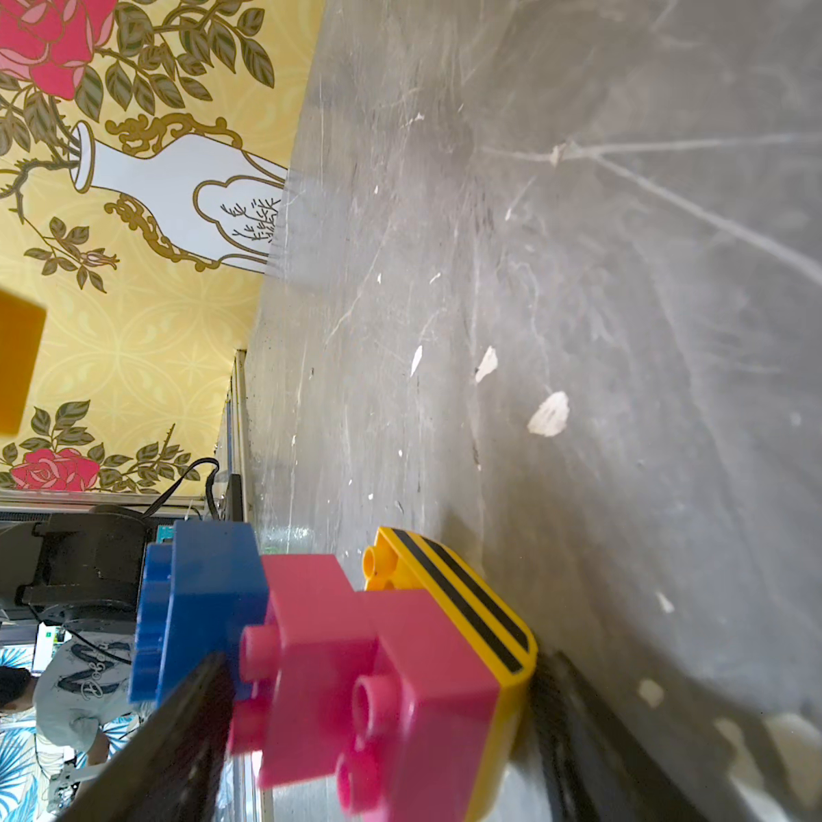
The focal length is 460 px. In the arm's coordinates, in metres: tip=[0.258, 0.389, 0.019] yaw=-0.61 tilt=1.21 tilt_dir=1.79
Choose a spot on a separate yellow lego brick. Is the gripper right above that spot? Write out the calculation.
Separate yellow lego brick: at (406, 560)
Spot straight below the gripper: (467, 664)
Gap right in the picture ≈ -0.001 m
Gap up in the picture ≈ 0.021 m
Picture right, in the arm's axes = (cos(yaw), sin(yaw)) = (cos(-0.61), sin(-0.61)) = (0.820, -0.573)
Picture up, in the arm's axes = (-sin(yaw), cos(yaw)) = (0.573, 0.820)
Move = gap right × picture right + gap up × picture up = -0.001 × (0.820, -0.573) + 0.021 × (0.573, 0.820) = (0.011, 0.018) m
Goal = tip + move = (0.258, 0.389) + (0.011, 0.018) = (0.269, 0.407) m
Distance to move = √(0.011² + 0.018²) = 0.021 m
Lined up (within 0.02 m)? 0.021 ≥ 0.02, so no
